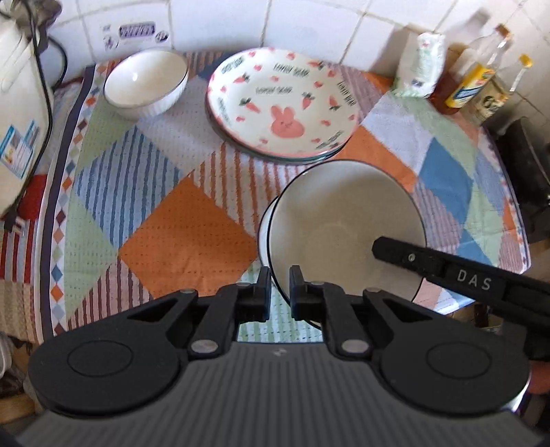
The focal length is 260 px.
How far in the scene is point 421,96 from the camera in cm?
41.7

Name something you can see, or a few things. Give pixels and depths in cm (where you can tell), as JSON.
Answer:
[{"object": "white rice cooker", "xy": [17, 103]}, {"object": "patchwork cloth", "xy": [172, 234], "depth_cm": 26.9}]

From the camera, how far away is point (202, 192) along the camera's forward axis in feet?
0.953

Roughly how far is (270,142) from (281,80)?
0.396 ft

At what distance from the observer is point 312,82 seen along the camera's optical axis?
348 mm

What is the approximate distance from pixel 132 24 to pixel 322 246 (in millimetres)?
417

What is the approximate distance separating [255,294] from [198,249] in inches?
7.25

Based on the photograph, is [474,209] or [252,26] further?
[474,209]

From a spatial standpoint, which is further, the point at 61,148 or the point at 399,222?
the point at 61,148

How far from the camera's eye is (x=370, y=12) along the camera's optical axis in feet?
0.983

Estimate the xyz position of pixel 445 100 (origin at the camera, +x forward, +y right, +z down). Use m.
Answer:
(0.415, 0.351, -0.235)

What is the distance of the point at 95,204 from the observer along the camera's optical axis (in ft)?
0.851

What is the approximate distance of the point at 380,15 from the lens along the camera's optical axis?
30.5 centimetres

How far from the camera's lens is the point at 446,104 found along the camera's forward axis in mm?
420

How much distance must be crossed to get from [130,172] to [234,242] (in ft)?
0.528

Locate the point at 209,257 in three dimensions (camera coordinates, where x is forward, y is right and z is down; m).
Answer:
(0.269, -0.073, 0.048)

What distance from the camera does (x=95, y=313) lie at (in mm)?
221

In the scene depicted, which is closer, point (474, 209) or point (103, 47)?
point (103, 47)
